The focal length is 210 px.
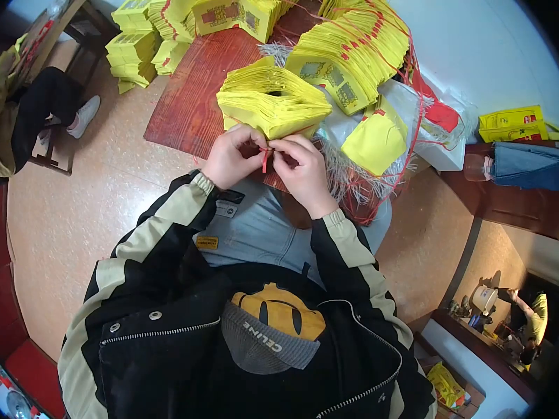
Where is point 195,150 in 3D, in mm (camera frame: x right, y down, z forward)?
(-183, -130, 432)

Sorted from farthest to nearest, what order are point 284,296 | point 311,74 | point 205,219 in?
point 311,74 > point 205,219 > point 284,296

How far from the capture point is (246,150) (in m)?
0.366

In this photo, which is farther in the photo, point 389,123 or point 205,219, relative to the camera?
point 389,123

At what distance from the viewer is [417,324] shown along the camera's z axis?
3.656 feet

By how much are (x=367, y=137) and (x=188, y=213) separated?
1.339 ft

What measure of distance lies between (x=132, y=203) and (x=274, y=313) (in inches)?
35.71

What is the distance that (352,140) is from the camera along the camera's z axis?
460mm

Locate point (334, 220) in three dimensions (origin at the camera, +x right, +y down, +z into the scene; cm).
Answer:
(9.7, 1.9, 36.8)

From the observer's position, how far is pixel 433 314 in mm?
1118

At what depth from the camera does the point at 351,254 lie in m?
0.350

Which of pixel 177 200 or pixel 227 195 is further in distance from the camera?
pixel 227 195

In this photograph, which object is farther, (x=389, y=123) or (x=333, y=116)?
(x=333, y=116)

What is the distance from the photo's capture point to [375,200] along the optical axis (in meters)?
0.518

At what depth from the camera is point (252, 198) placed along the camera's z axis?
1.531 feet

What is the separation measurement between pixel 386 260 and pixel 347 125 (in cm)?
86.3

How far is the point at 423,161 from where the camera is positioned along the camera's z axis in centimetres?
74.4

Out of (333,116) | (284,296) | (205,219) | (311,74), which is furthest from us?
(333,116)

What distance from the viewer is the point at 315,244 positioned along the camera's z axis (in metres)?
0.397

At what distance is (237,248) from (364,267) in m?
0.259

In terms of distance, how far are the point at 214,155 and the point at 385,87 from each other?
481 mm

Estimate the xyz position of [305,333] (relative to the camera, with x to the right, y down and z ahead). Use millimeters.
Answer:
(34, 149, 224)

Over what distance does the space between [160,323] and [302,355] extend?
15.9 cm
